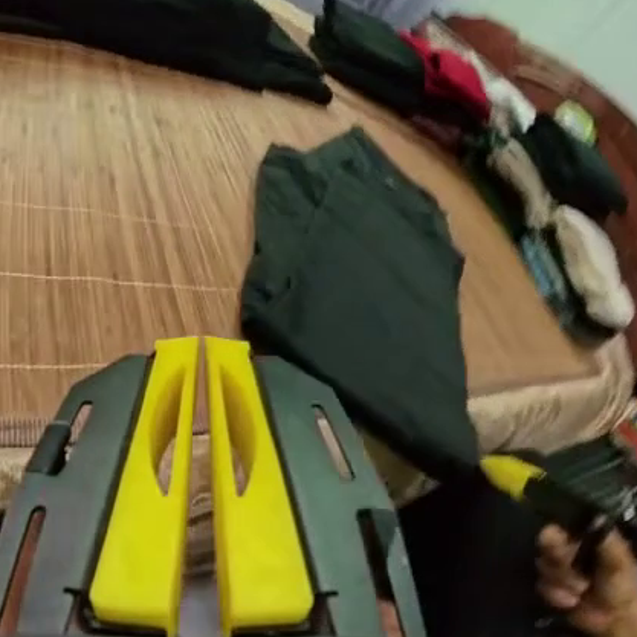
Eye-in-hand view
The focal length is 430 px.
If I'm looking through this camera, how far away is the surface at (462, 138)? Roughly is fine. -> 1.72 meters
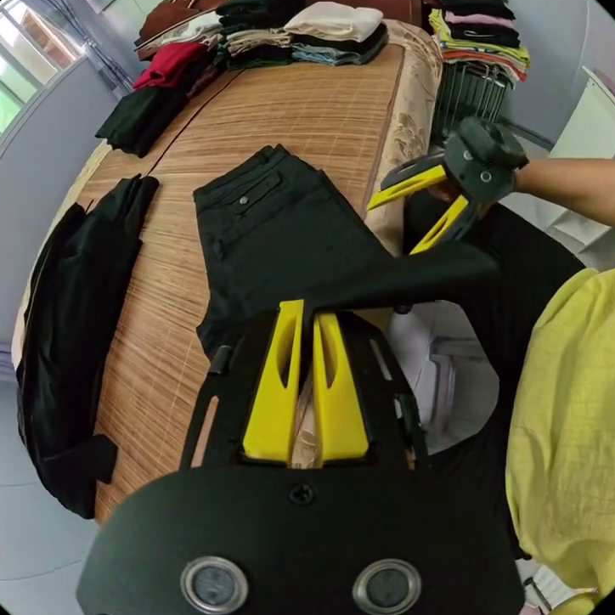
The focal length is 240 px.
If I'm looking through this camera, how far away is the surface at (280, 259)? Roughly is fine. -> 0.49 meters
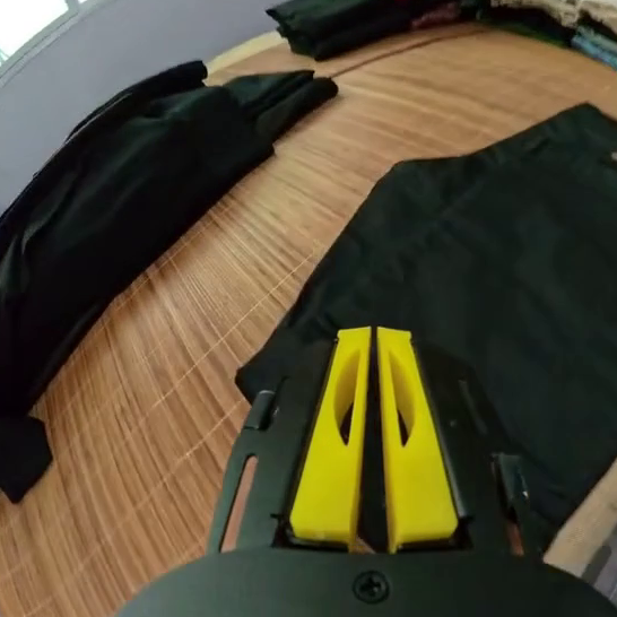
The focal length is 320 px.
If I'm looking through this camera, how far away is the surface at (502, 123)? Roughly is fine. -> 0.46 meters
